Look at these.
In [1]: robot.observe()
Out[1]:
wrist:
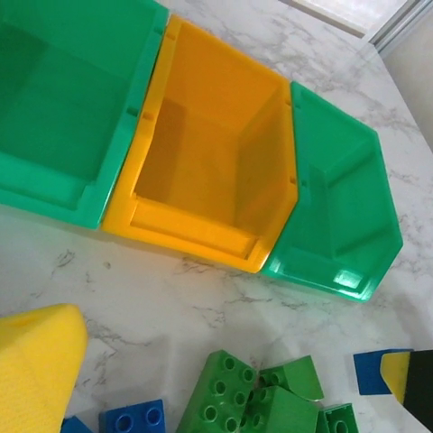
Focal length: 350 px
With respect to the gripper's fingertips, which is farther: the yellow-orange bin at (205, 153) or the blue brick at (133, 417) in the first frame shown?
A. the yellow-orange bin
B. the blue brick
A
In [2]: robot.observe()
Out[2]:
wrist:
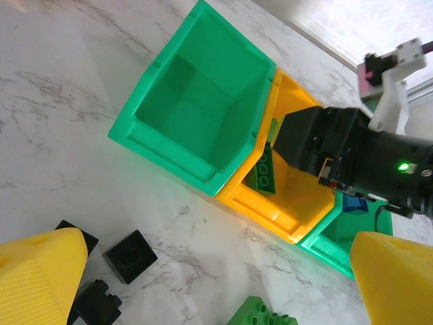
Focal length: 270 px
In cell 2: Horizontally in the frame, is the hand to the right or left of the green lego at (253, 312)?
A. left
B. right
A
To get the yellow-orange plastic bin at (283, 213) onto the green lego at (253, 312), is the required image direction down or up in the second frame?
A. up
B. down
B
